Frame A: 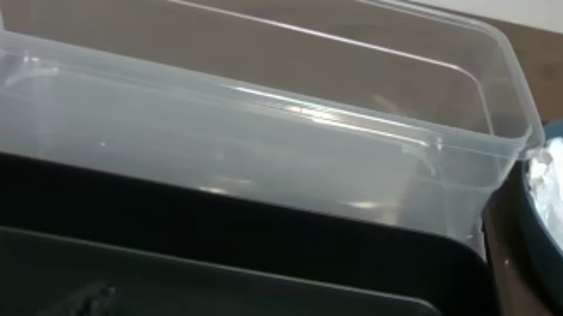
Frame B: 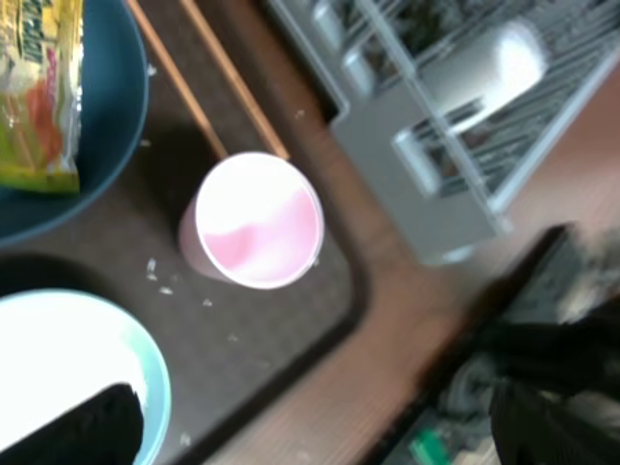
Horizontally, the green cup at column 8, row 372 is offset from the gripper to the left.
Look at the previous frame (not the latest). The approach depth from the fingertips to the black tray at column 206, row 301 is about 12.5 centimeters.
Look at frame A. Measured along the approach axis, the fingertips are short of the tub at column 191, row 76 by 15.3 centimeters.
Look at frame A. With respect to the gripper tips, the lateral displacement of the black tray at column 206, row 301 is 7.4 centimeters to the left.
